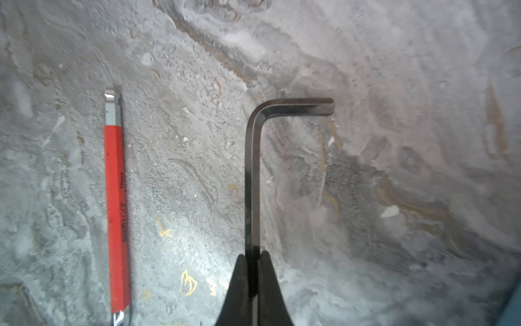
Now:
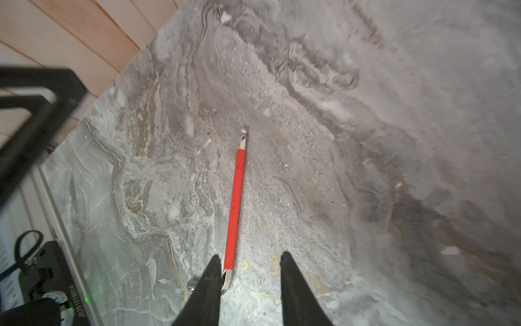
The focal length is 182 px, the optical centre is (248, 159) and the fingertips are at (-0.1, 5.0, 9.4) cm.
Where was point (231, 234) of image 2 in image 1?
[116, 257]
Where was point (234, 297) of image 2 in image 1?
out of view
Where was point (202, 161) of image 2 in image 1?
[55, 155]
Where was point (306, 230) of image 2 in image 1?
[223, 225]
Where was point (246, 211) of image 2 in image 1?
[137, 218]
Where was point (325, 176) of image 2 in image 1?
[241, 146]
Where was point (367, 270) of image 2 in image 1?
[301, 259]
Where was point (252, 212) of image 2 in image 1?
[146, 217]
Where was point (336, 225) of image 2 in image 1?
[261, 211]
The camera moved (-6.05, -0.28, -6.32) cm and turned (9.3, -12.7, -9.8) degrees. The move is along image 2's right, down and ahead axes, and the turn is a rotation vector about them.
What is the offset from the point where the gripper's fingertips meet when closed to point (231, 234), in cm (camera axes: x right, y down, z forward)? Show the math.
In image 1: (116, 257)
Lens distortion: small
With the camera's turn undone = (116, 257) rotated by (-9.3, 12.7, 9.8) degrees = (146, 261)
Disparity in x = 146 - 231 = -85 px
Pixels from centre = 146 - 248 = -102 px
Depth = (focal length × move right - pixels from centre × move ahead) / disparity = (182 × (-6.05) - (-102) × (-6.32)) / (-85) = (-1101.1 - 644.64) / (-85) = -1745.74 / (-85) = 20.5 cm
Right of the camera ≈ -1.8 cm
Down from the camera ≈ 7.9 cm
From the fingertips = (right, down, depth) - fingertips = (-1.8, 7.9, 20.5) - (-0.1, 5.0, 9.4) = (-1.7, 2.9, 11.1) cm
Would closing now pinch that exact spot? no
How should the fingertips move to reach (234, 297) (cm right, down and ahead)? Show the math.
In image 1: out of view, so can't triangulate
Depth ≈ 19.6 cm
Right of the camera ≈ -1.4 cm
Down from the camera ≈ 13.9 cm
From the fingertips = (right, down, depth) - fingertips = (-1.4, 13.9, 19.6) - (-0.1, 5.0, 9.4) = (-1.3, 8.9, 10.2) cm
Would closing now pinch that exact spot? no
